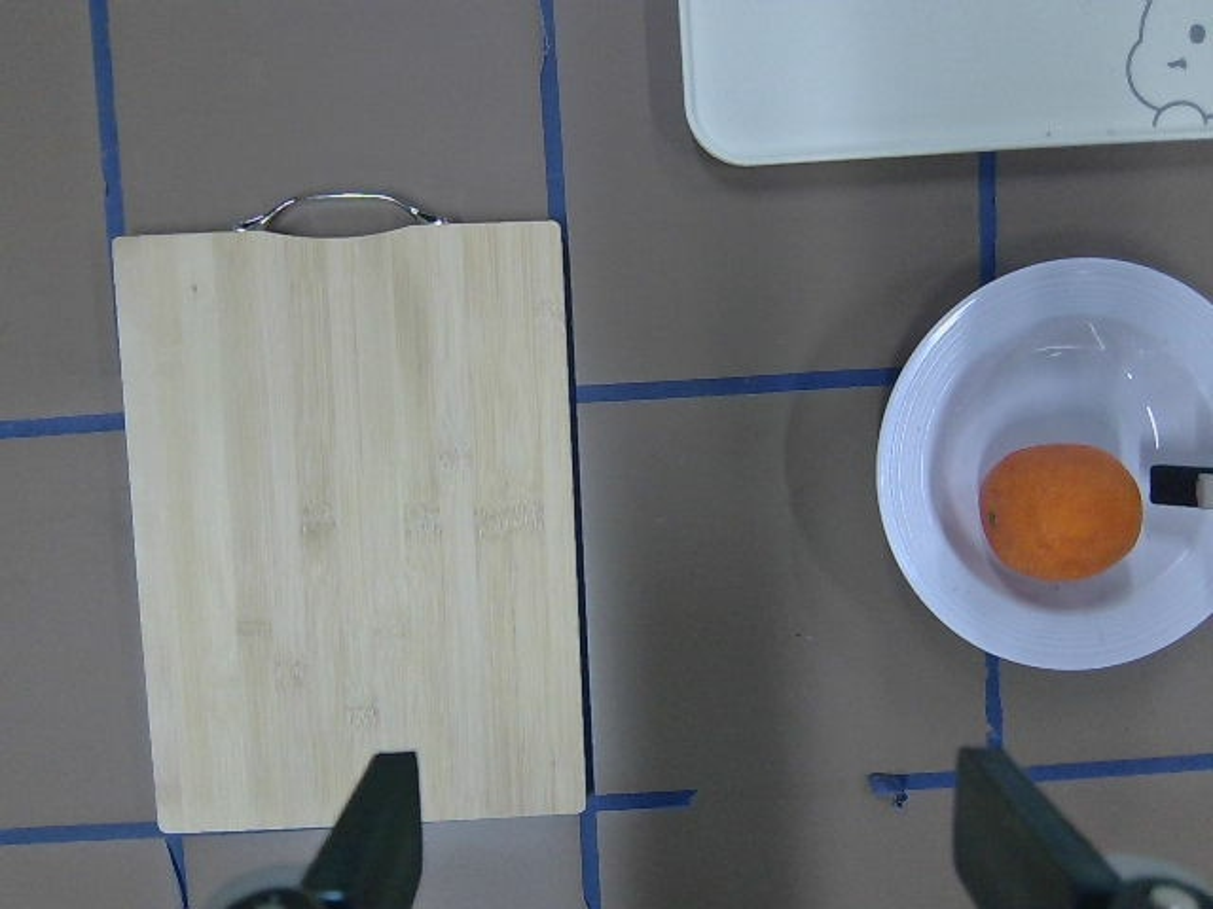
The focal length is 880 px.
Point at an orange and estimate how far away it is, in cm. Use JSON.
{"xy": [1058, 502], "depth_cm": 44.4}
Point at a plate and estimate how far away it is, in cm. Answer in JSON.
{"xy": [1088, 351], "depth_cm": 48.7}
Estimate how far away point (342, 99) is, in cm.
47.8
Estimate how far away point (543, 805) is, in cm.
50.5
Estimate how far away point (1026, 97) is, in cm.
48.6
